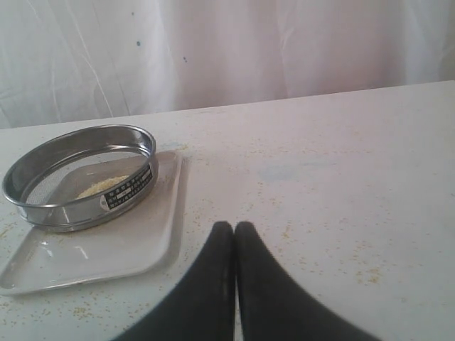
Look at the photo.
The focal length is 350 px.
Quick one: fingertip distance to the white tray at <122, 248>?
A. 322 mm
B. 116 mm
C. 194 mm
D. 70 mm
A

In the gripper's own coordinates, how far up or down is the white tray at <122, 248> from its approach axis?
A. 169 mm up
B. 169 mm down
B

